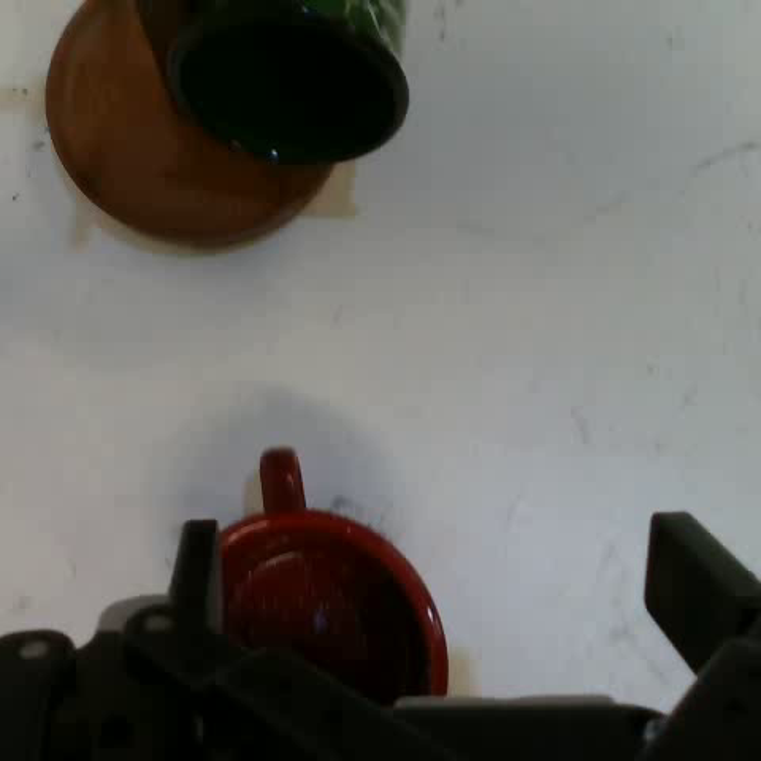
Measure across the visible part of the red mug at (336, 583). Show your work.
Real span ≈ 8.4 cm
Endpoints: (229, 527), (446, 642)
Apparent span = √((446 − 229)² + (642 − 527)²) = 246 px
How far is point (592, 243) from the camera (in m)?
0.432
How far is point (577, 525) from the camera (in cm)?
40.4
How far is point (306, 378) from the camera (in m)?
0.434
